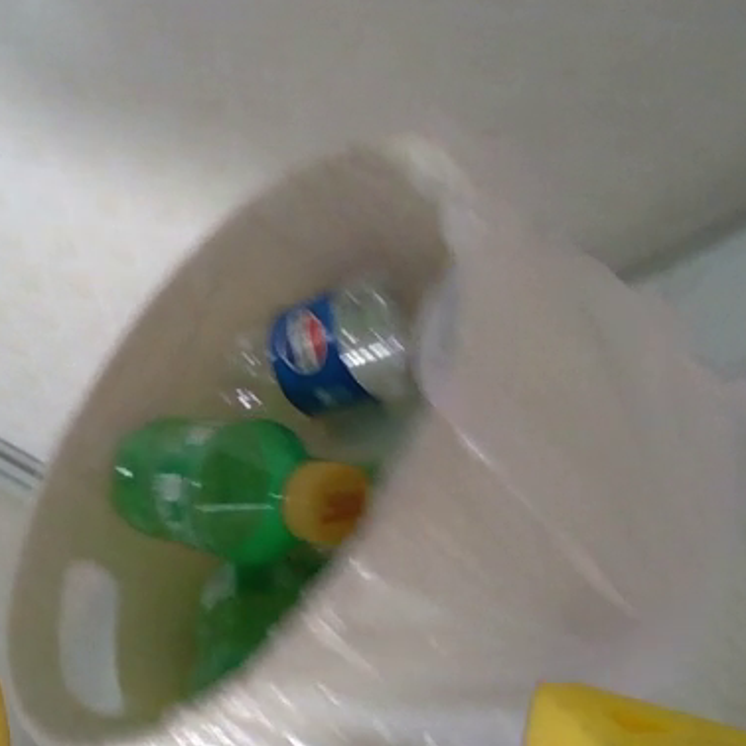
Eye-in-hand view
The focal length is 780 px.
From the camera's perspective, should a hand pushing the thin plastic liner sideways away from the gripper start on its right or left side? Left
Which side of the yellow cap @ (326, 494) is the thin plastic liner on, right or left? Right
